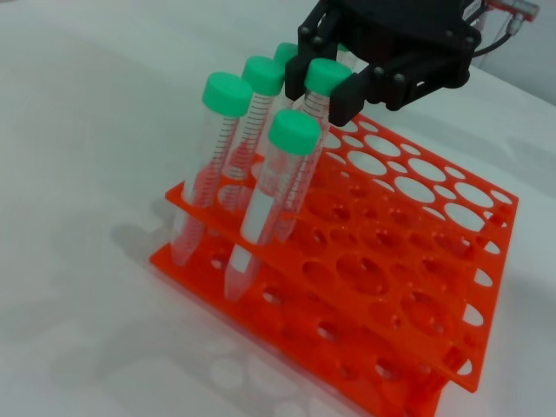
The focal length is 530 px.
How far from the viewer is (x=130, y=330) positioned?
25.4 cm

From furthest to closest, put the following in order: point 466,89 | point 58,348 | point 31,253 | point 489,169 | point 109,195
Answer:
point 466,89 → point 489,169 → point 109,195 → point 31,253 → point 58,348

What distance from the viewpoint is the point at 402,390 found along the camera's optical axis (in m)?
0.27

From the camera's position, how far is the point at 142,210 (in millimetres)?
321

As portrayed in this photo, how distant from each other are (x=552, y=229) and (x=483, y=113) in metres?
0.23

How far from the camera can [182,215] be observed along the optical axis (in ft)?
0.86

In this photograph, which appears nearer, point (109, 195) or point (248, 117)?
point (248, 117)

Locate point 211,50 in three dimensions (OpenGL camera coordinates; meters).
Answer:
(-0.062, 0.163, -0.540)

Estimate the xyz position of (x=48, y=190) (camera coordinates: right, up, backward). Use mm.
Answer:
(-129, 12, -308)

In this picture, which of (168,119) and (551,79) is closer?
(168,119)

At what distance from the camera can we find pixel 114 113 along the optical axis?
393mm

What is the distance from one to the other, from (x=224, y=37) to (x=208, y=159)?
14.95 inches

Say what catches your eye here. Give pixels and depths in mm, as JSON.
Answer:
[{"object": "test tube", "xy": [306, 148], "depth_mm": 216}]

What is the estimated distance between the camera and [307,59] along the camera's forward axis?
25.1 cm

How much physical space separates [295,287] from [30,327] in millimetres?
136

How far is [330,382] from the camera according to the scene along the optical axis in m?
0.26

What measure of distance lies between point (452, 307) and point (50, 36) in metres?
0.38

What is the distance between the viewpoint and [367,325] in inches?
9.00
